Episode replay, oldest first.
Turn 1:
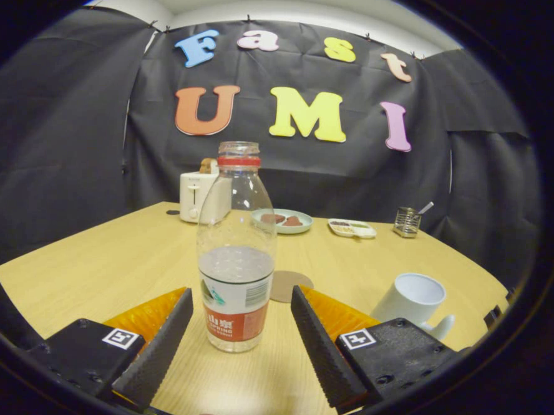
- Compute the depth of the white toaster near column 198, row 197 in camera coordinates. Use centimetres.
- 53.2cm
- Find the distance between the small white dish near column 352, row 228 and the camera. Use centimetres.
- 63.9cm
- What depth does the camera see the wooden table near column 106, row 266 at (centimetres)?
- 25.3cm
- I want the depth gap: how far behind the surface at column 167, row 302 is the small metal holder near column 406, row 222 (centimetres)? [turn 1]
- 57.9cm
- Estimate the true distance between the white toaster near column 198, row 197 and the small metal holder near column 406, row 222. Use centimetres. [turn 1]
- 75.1cm
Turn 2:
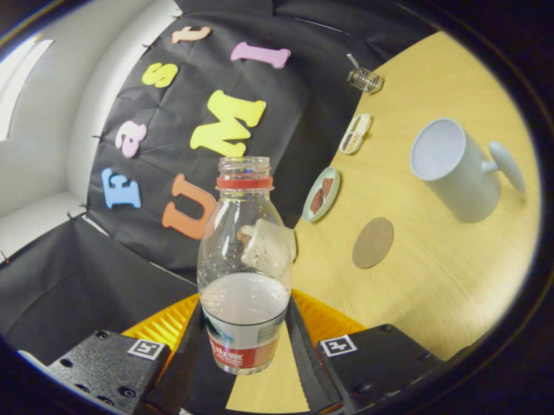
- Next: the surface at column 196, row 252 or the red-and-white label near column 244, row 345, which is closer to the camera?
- the red-and-white label near column 244, row 345
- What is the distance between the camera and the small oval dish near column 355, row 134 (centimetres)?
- 60.0cm
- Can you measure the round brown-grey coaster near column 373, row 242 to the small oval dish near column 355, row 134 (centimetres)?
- 44.7cm
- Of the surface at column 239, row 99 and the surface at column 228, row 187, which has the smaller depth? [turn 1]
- the surface at column 228, row 187
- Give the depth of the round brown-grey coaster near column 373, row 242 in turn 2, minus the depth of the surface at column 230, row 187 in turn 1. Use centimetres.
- 20.0cm
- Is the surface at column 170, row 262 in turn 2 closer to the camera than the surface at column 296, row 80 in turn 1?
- no
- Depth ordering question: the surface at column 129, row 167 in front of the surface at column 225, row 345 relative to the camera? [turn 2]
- no
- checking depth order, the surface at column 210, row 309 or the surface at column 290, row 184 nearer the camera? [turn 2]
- the surface at column 210, row 309
